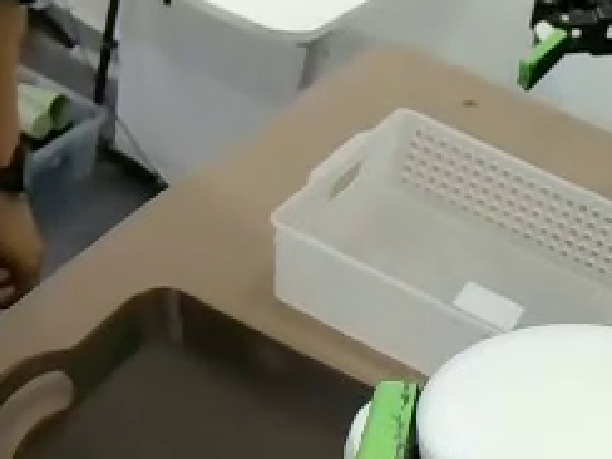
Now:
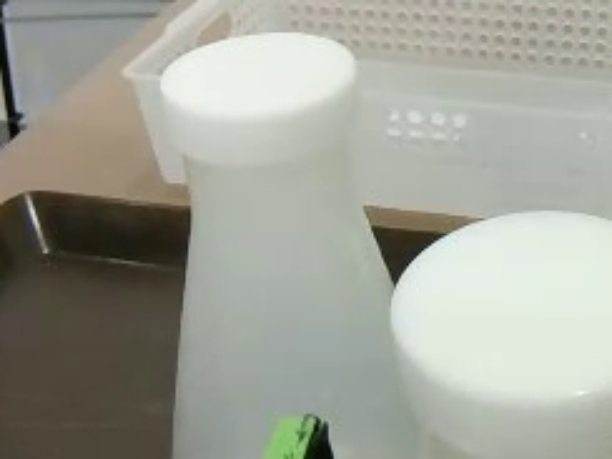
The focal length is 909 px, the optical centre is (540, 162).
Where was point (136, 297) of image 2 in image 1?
[239, 405]
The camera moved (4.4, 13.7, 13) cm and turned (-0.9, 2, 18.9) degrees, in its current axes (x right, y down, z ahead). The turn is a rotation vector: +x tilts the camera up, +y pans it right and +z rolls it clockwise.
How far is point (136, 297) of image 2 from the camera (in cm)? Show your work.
Match in image 1: (239, 405)
Lens distortion: too large to triangulate
Estimated depth ≈ 40.5 cm
